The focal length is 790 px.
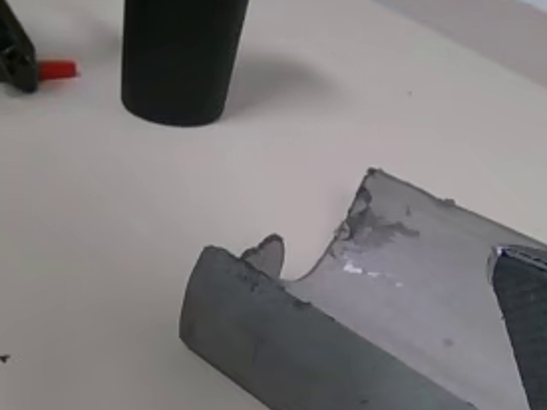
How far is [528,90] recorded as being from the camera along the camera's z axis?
594 mm

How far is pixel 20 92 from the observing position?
0.431 meters

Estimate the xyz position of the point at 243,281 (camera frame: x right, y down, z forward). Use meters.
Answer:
(-0.009, 0.024, 0.244)

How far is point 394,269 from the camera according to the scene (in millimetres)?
321

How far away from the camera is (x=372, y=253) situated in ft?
1.071

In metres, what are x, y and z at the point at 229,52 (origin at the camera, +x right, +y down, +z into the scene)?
(-0.024, -0.082, 0.429)

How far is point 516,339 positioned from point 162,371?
173 millimetres

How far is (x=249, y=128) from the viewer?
44.6 centimetres

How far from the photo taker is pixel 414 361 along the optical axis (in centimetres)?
28.4

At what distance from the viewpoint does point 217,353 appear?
25.7cm

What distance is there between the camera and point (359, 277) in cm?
32.6

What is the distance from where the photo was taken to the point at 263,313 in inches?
9.50

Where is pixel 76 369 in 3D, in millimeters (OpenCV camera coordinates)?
(-63, 53, 248)

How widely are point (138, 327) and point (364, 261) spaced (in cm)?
10.2
